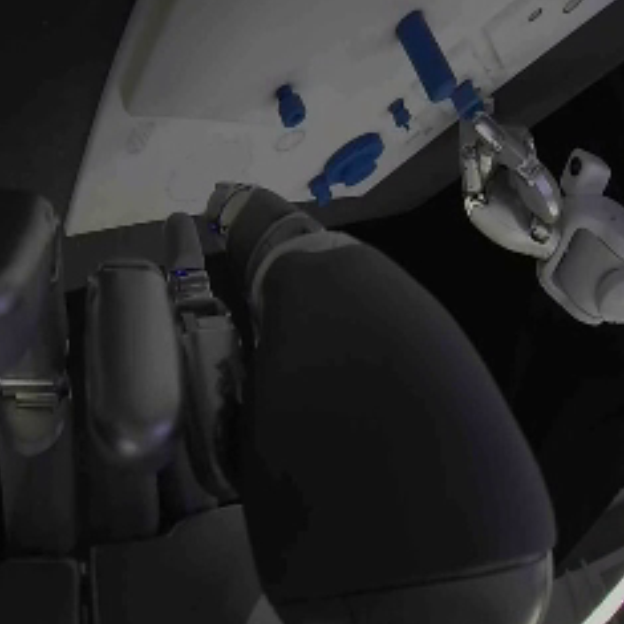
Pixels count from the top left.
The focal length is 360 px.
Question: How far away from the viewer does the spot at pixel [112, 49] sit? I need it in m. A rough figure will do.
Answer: approx. 0.11 m

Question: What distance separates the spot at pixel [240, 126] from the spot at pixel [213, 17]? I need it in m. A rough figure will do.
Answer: approx. 0.09 m

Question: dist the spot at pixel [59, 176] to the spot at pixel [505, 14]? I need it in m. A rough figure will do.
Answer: approx. 0.30 m

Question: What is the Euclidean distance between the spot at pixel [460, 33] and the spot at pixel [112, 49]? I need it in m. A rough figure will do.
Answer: approx. 0.22 m

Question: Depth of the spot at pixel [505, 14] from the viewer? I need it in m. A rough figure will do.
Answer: approx. 0.21 m

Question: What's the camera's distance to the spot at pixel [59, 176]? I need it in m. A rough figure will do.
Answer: approx. 0.15 m

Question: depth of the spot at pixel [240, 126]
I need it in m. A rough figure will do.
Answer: approx. 0.20 m

